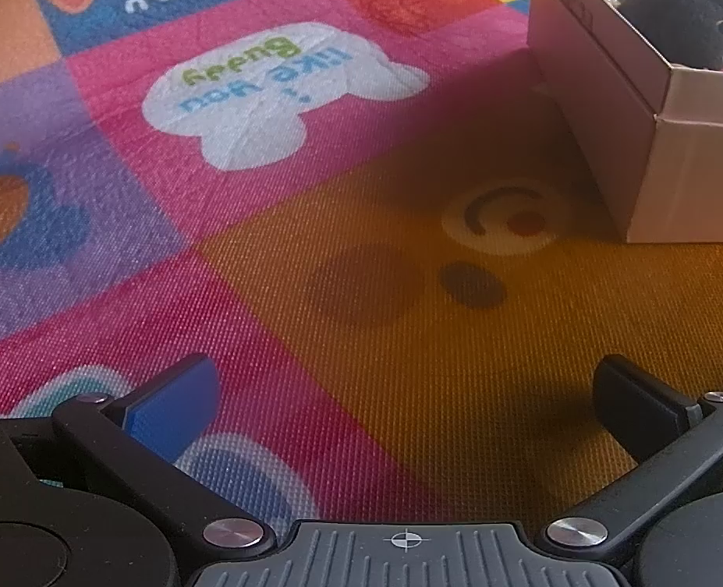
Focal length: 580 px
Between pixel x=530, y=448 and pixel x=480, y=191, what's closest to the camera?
pixel x=530, y=448

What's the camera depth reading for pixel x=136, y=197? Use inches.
approximately 9.0in

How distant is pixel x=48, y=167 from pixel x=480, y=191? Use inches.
approximately 8.0in

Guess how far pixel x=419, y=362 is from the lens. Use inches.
approximately 6.5in

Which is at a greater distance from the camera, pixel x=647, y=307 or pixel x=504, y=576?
pixel x=647, y=307

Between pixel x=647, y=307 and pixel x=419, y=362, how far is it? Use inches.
approximately 3.0in

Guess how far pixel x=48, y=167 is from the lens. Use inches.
approximately 9.9in

